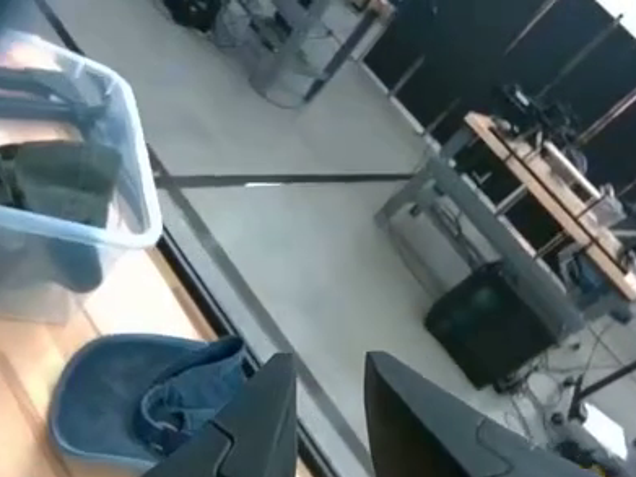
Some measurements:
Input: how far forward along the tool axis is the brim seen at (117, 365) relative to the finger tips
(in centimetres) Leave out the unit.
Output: 34.2
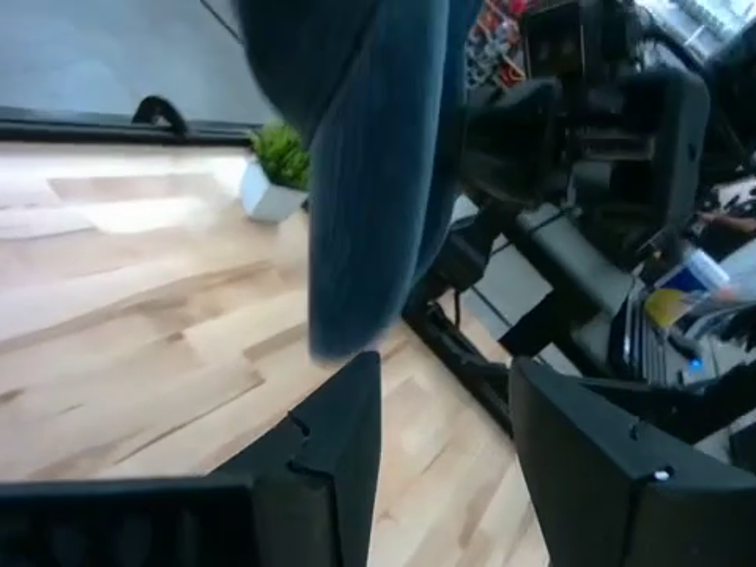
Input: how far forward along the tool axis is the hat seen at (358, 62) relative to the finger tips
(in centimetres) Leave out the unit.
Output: 4.1
